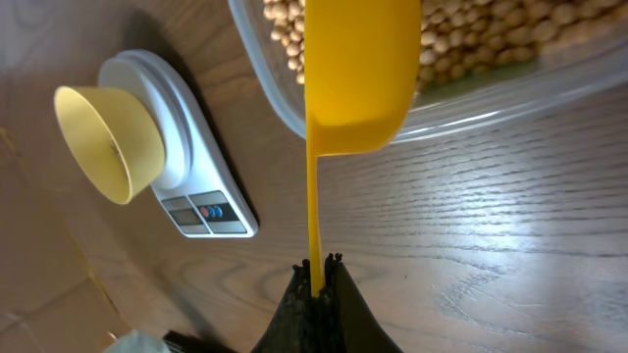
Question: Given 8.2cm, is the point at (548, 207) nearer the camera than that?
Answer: no

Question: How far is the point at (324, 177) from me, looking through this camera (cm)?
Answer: around 26.2cm

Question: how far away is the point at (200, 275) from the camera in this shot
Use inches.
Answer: around 19.3in

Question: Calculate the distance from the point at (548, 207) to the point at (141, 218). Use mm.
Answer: around 549mm

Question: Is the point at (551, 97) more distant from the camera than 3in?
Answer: yes

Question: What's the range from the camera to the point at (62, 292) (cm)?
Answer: around 88.0cm

